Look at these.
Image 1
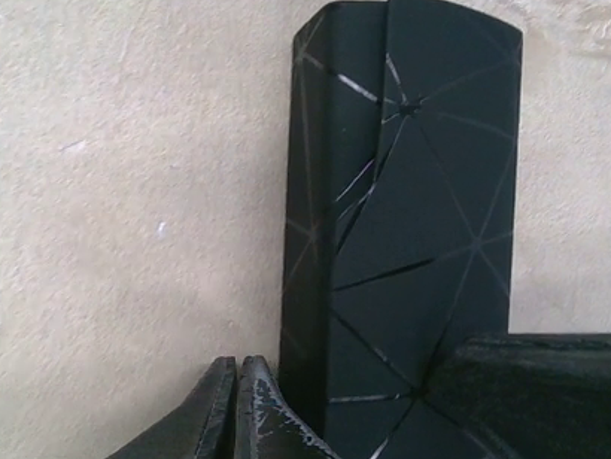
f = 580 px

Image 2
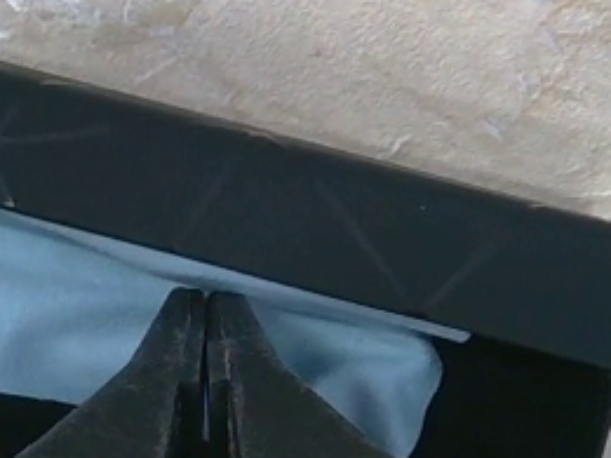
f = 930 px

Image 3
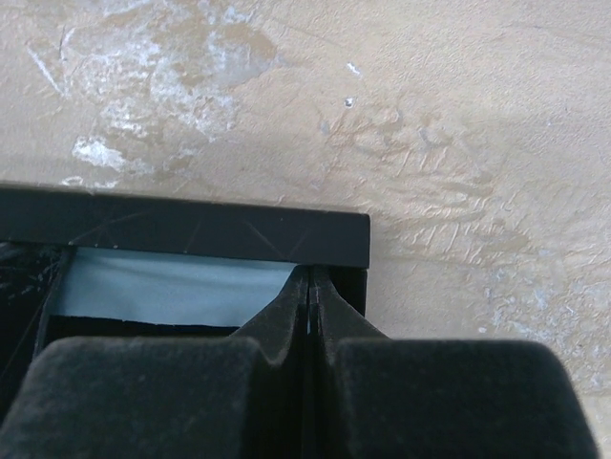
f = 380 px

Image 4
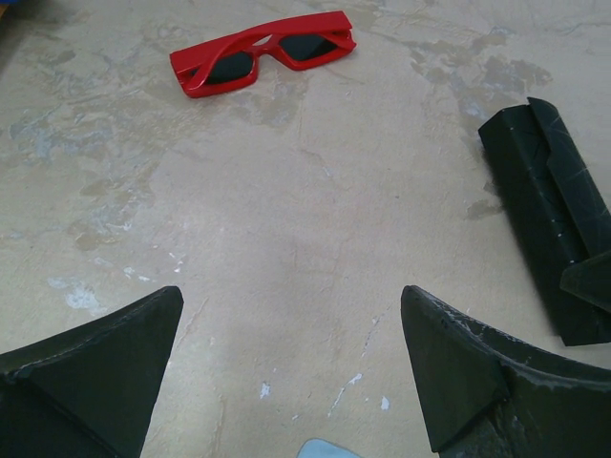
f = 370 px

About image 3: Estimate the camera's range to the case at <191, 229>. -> It's 124 millimetres away.
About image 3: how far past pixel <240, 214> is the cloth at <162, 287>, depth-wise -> 26 millimetres more distance.
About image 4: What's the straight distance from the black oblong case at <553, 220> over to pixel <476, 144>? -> 89 millimetres
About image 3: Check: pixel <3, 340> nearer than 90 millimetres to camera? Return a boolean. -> false
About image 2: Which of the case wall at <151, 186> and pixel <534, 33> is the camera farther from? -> Pixel <534, 33> is the more distant one.
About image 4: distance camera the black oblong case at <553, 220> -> I'd say 230 millimetres.
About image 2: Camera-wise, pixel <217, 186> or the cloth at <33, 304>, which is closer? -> Pixel <217, 186> is closer to the camera.
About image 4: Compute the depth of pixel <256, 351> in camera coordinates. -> Estimated at 223 millimetres.
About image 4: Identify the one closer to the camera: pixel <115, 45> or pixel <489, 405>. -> Pretty sure it's pixel <489, 405>.
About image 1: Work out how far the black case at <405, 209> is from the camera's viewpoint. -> Roughly 136 millimetres from the viewpoint.
